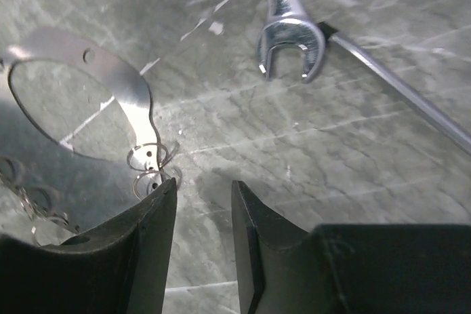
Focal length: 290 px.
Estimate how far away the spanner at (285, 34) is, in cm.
13.8
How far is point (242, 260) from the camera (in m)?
0.09
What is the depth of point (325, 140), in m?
0.15
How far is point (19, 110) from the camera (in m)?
0.20
